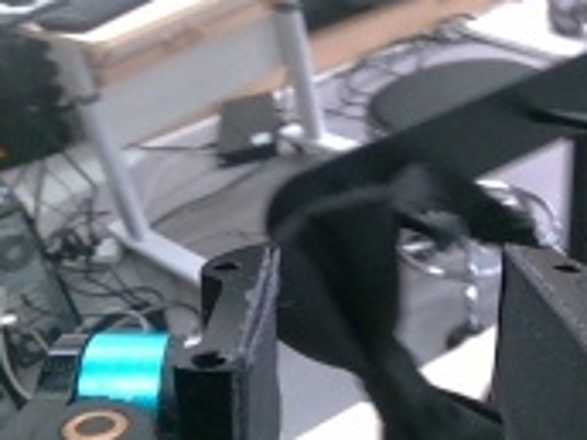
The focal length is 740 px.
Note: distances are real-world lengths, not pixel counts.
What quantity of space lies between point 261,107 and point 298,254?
2.289 m

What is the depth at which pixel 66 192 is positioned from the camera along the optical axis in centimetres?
232.3

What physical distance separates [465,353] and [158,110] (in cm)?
149.9

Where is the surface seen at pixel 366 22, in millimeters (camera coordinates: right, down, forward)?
(267, -707, 2714)

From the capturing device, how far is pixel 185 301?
1652 millimetres

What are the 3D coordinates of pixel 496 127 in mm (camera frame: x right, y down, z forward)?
(59, -26, 216)

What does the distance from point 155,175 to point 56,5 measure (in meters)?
0.904

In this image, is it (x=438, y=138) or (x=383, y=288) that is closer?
(x=383, y=288)

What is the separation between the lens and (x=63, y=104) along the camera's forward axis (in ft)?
8.557

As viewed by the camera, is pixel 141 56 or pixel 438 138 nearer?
pixel 438 138

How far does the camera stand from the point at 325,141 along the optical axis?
2.090 meters

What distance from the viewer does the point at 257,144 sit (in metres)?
2.217

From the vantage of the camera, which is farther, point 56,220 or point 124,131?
point 56,220

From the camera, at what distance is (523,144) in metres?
0.222

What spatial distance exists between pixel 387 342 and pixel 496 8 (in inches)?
116.26

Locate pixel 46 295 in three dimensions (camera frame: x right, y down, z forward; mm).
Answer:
(-513, 158, 1550)

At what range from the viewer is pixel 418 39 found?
2830mm

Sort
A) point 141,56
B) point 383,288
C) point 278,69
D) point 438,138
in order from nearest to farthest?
point 383,288 → point 438,138 → point 141,56 → point 278,69

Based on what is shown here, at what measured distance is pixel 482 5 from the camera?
2.918 meters

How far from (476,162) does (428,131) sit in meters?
0.020

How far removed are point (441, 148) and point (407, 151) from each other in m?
0.011

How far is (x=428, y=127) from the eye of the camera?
206mm

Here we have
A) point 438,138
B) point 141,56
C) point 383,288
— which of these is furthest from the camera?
point 141,56
